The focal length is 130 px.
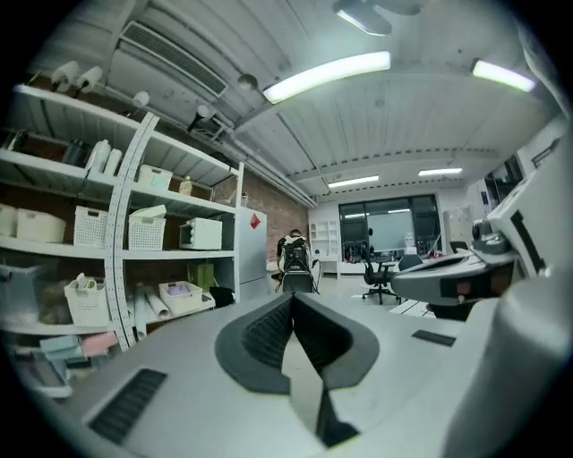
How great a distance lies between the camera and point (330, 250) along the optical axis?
13.828 ft

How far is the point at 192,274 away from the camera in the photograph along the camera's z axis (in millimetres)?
1152

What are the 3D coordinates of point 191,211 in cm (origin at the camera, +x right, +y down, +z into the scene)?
(-97.1, -15.0, 116.5)

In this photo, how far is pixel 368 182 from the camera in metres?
3.594

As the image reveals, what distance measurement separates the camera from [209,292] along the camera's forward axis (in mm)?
1149

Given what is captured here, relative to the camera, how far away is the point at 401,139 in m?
1.773

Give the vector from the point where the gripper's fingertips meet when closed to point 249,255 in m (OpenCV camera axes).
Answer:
(-0.456, 0.269, 1.353)

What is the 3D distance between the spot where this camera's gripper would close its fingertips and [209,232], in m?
1.156

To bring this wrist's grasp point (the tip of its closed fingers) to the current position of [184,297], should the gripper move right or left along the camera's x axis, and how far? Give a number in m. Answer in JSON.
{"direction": "left", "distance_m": 0.719}

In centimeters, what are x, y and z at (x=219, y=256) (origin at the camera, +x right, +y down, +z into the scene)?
(-59.2, 25.2, 106.4)

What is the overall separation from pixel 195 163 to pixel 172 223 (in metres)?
0.724

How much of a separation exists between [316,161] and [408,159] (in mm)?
1963

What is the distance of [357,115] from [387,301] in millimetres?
2993

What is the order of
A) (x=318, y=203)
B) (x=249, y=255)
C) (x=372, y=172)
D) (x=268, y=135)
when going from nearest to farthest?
(x=249, y=255), (x=268, y=135), (x=372, y=172), (x=318, y=203)

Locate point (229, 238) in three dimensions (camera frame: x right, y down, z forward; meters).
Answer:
(-0.603, 0.118, 1.298)

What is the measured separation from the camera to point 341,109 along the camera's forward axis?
1.442 m

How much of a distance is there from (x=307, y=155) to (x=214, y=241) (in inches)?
92.58

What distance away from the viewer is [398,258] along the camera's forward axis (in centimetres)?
354.9

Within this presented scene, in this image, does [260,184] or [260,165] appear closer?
[260,165]

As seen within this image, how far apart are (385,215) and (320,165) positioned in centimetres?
277.1

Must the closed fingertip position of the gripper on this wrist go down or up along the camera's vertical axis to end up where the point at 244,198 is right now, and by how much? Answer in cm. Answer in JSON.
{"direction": "up", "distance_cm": 40.0}

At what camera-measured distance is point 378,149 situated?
2.162m

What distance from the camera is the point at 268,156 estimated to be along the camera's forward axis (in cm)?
254.9

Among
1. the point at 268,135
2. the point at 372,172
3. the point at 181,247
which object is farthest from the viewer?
the point at 372,172

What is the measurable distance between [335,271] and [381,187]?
123.88 inches

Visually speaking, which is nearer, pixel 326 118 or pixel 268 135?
pixel 326 118

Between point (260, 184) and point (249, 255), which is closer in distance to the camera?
point (249, 255)
